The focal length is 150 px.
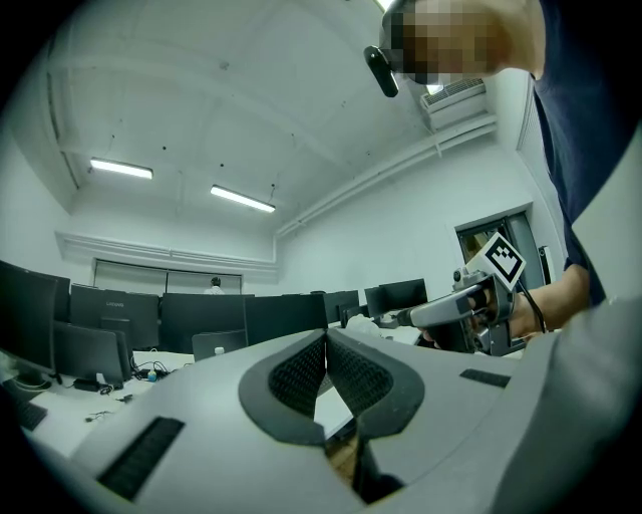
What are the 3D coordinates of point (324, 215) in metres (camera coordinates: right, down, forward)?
(0.069, -0.917, 3.370)

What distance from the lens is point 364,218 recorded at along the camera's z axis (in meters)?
2.633

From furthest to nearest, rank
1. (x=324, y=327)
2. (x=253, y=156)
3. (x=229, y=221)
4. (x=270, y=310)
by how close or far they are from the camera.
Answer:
(x=229, y=221)
(x=253, y=156)
(x=324, y=327)
(x=270, y=310)

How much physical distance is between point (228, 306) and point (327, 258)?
2.420 metres

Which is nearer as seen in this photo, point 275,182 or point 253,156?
point 253,156

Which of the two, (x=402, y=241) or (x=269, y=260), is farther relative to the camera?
(x=269, y=260)

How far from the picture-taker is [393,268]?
85.19 inches

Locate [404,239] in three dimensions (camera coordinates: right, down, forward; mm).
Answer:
(1245, -240, 2087)

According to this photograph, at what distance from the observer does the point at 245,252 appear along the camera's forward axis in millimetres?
3541

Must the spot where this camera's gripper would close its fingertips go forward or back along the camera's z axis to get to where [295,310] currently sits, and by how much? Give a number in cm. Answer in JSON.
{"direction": "forward", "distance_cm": 70.9}

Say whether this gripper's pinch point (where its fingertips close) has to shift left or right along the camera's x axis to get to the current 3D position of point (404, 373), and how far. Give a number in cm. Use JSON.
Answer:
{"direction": "right", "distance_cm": 2.6}

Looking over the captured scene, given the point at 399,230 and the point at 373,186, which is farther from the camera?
the point at 373,186

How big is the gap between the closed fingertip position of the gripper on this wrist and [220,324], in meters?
1.009

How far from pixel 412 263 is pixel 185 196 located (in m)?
4.595

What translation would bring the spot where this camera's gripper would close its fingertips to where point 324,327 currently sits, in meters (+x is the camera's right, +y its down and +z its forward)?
(0.012, 0.419, 0.818)

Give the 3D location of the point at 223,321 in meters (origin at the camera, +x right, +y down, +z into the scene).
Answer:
(-0.615, 0.416, 0.805)

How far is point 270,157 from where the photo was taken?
7.533ft

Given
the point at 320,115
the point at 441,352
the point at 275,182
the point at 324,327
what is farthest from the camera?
the point at 275,182

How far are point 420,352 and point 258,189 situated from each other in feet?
11.804

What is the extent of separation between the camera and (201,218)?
9.607 ft

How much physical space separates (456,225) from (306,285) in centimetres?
307.8

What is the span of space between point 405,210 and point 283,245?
341.2cm

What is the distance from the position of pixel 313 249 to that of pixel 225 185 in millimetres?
2398

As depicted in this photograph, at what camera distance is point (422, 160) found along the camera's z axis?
1904 mm

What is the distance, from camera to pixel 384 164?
201.9cm

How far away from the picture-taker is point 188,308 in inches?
28.56

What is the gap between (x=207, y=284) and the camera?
311.2 centimetres
